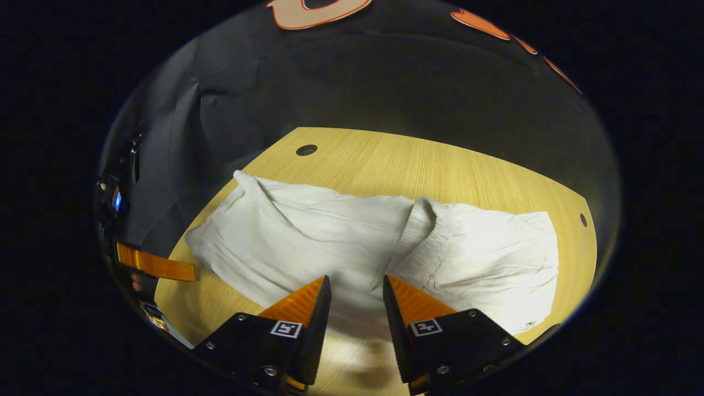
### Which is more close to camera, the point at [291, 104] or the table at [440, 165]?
It's the table at [440, 165].

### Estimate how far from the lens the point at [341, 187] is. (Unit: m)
0.282m from the camera.

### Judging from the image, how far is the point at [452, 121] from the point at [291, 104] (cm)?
I'd say 38.7cm.

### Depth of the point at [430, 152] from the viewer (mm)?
Maybe 323mm.

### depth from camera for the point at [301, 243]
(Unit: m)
Its depth is about 0.207m.

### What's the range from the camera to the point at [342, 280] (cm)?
Approximately 17.4cm.

